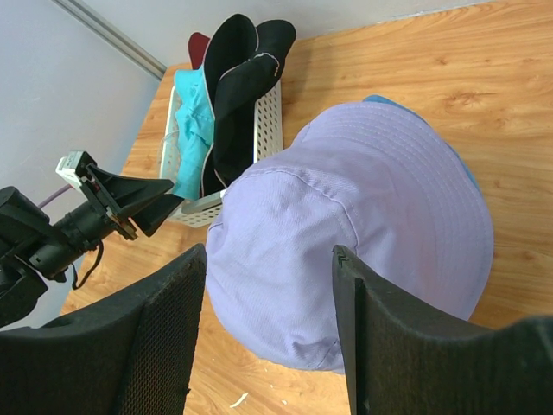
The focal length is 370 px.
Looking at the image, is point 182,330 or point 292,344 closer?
point 182,330

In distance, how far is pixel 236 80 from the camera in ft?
1.69

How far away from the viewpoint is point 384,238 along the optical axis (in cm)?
22.5

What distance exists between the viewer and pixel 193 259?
0.13 m

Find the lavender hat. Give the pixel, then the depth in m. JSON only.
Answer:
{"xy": [363, 225], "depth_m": 0.220}

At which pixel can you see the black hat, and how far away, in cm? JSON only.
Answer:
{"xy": [242, 60], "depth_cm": 56.6}

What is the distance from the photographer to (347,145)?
278 millimetres

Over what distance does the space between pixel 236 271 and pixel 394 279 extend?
10.5 cm

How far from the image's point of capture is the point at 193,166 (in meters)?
0.56

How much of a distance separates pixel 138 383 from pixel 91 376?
2.2 cm

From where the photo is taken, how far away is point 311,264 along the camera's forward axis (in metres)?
0.22

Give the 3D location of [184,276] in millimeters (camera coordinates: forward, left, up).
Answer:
(115, 28, -21)

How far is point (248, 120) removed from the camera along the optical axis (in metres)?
0.55

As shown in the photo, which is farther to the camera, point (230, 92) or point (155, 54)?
point (155, 54)

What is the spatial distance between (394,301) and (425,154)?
223 mm

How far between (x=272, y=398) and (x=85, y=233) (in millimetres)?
327

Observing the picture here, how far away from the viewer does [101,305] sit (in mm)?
88

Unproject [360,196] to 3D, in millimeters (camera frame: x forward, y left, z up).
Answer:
(224, -51, 7)

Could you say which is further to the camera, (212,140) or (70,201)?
(70,201)
